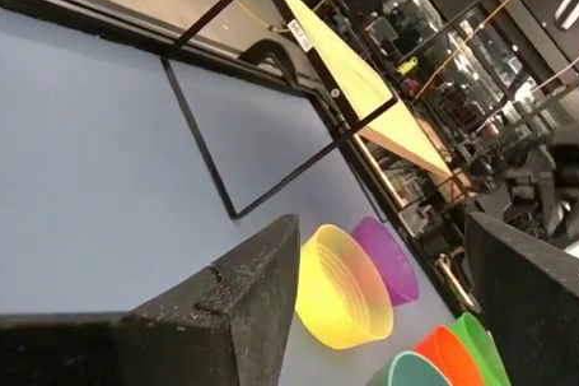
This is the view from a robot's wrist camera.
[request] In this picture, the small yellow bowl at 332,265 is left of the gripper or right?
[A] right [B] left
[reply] [B] left
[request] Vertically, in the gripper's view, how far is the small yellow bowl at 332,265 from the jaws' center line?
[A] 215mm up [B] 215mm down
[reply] [B] 215mm down
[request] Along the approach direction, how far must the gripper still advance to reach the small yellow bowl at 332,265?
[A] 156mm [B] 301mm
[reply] [B] 301mm
